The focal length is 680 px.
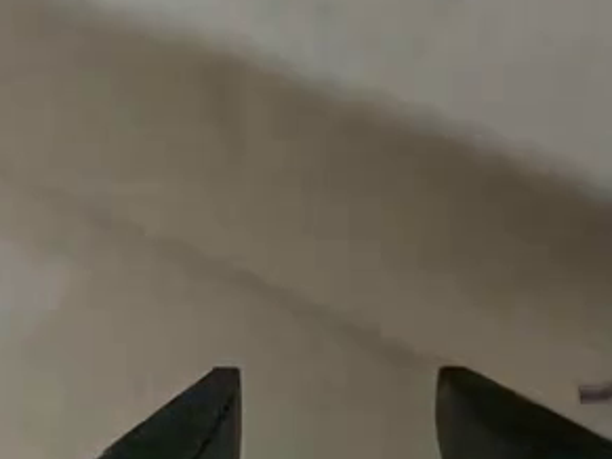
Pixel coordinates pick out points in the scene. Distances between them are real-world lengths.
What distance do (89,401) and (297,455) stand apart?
2.42 inches

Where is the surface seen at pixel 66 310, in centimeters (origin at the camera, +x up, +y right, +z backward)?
(-2.4, -7.1, -19.8)

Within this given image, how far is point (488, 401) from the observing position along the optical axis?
0.297 ft

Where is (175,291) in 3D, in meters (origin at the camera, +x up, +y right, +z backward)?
(-0.019, -0.039, -0.200)

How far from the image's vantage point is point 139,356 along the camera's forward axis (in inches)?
7.64

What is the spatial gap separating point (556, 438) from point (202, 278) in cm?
13.8

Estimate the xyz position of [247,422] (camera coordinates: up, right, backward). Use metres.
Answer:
(-0.054, -0.017, -0.187)

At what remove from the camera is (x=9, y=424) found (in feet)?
0.615

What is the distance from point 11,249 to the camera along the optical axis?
204 millimetres

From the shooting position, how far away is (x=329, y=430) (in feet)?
0.614

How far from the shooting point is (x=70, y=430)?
18.7 centimetres

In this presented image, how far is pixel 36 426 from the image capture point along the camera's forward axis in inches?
7.37

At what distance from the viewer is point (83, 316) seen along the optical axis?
0.649ft

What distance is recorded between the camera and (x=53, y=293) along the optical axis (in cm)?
20.0
